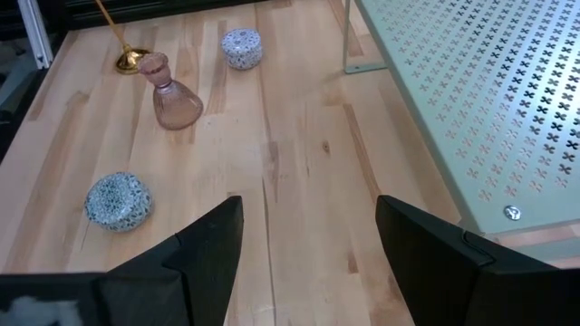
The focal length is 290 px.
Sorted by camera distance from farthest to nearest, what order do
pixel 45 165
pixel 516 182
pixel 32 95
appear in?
pixel 32 95 → pixel 45 165 → pixel 516 182

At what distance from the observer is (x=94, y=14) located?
57.3cm

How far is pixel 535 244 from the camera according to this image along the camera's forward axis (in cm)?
28.7

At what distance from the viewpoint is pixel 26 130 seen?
436 mm

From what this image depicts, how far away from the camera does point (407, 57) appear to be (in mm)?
253

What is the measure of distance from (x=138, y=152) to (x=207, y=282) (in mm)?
377

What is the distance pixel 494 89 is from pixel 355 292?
0.695ft

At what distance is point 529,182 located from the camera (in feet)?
0.594

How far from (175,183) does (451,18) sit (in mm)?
349

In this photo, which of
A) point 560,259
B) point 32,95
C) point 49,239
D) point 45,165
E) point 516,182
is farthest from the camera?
point 32,95

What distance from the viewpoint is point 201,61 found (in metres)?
0.491

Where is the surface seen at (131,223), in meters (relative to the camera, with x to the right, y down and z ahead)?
(-0.171, 0.066, 0.318)

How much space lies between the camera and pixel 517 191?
7.04 inches

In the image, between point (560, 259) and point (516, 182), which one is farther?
point (560, 259)

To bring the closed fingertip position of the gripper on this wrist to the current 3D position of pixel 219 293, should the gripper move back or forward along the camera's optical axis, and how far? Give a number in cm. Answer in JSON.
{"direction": "back", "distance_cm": 3.0}

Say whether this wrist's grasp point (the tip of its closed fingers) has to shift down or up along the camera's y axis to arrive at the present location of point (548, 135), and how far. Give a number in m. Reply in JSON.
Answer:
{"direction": "up", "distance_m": 0.037}

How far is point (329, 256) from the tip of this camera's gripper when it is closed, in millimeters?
209

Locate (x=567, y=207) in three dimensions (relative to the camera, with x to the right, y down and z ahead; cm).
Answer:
(16.4, 2.6, 17.1)

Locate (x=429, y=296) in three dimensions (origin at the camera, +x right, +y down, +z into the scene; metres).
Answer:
(0.036, 0.034, 0.075)

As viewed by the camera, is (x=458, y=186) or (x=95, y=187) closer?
(x=458, y=186)

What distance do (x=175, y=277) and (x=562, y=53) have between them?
0.327 metres

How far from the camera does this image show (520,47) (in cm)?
24.8

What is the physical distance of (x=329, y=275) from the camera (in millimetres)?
290

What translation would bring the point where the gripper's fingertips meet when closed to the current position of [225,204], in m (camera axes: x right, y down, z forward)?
(-0.032, -0.005, -0.012)

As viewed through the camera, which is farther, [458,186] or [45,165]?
[45,165]

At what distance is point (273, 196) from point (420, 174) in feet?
0.567

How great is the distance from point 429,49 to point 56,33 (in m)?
0.670
